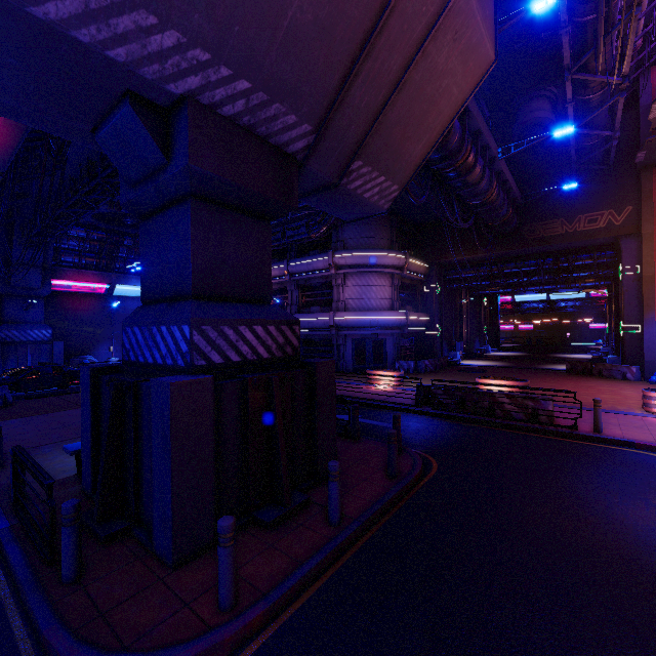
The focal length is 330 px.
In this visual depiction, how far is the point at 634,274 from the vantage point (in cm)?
2128

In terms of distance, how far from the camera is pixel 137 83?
5.25 m

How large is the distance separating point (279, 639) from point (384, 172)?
10.4m

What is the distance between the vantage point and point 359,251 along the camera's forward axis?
2428cm

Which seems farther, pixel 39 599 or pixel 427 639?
pixel 39 599

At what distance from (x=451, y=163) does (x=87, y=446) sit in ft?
52.8

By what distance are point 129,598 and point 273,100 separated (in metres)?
8.39

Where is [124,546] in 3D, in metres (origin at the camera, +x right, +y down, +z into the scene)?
(-3.25, 3.50, 5.25)

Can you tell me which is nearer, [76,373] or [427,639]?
[427,639]

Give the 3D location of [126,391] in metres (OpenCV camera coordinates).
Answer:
(-3.52, 1.10, 5.73)

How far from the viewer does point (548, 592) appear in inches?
175

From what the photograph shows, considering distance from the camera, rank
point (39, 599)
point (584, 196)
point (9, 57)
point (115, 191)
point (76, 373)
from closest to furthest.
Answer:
1. point (39, 599)
2. point (9, 57)
3. point (115, 191)
4. point (76, 373)
5. point (584, 196)

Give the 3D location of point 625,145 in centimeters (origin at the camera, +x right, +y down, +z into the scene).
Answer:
(1963, -1206, 2162)

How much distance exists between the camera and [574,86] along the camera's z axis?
15.2 metres

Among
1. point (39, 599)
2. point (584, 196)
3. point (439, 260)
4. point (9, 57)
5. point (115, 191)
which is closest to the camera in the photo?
point (39, 599)

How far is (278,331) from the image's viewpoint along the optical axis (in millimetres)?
7145

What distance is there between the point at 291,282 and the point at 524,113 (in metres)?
21.1

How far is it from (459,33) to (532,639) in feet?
37.5

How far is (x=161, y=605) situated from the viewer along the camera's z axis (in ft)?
13.5

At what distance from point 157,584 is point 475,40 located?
1286 centimetres

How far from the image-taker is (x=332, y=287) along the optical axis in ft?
87.5

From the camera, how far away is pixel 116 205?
70.9 feet

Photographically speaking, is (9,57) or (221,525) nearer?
(221,525)
